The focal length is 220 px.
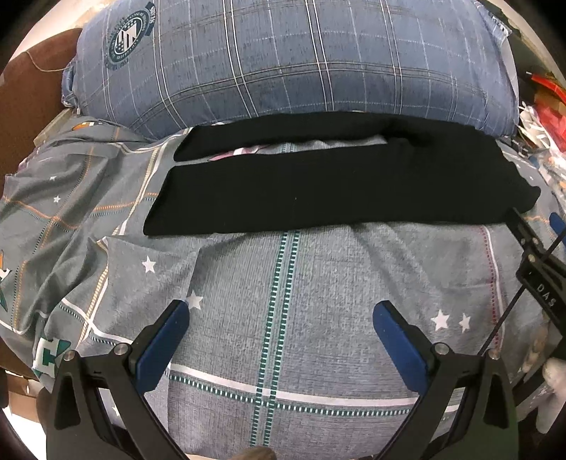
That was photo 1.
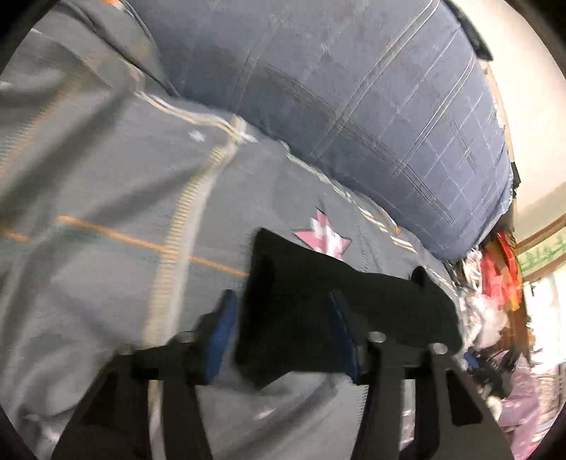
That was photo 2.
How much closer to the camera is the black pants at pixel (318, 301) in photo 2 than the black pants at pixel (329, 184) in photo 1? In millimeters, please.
38 millimetres.
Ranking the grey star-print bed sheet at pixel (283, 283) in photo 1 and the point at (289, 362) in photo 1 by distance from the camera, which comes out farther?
The grey star-print bed sheet at pixel (283, 283) in photo 1.
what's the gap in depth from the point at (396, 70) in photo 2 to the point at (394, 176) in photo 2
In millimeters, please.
Approx. 146 millimetres.
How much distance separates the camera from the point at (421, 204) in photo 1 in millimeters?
Approx. 180 millimetres.
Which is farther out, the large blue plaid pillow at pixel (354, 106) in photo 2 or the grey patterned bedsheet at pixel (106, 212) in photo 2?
The large blue plaid pillow.
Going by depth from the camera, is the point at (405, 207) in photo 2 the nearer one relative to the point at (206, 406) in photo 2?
No.
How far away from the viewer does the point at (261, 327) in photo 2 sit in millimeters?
Approx. 142 millimetres.
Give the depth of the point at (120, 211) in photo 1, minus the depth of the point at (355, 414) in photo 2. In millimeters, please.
97 millimetres.
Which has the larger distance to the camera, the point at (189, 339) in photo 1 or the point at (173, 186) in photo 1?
The point at (173, 186) in photo 1.
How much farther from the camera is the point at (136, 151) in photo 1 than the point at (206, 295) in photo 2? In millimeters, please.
223 millimetres.
